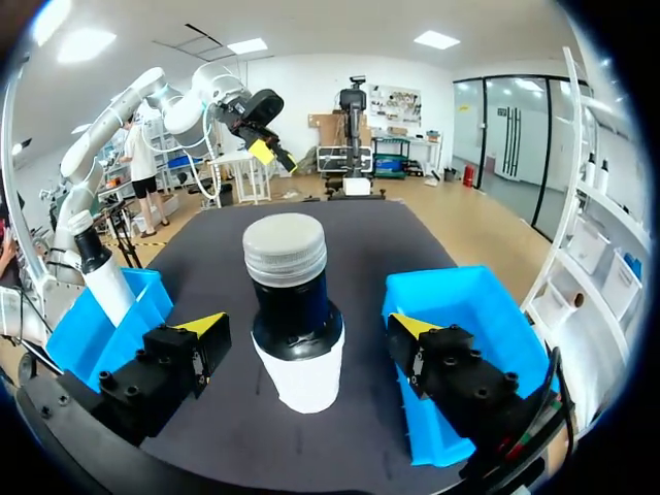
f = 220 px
Tell me how far into the scene the point at x=377, y=69 sits, measured from the camera. 313.3cm from the camera.
The point at x=431, y=198 vs the point at x=164, y=230: is the first one farther from the camera? Write 1 for yes and 0 for no. 1
Depth estimate for the point at x=221, y=294, please. Depth: 33.8cm.
Please report how much more distance separates the camera from the point at x=185, y=303 than from the point at x=263, y=270. I'd say 21.9cm.
Find the distance between the point at x=383, y=298 and the camera. It's 32.1cm away.
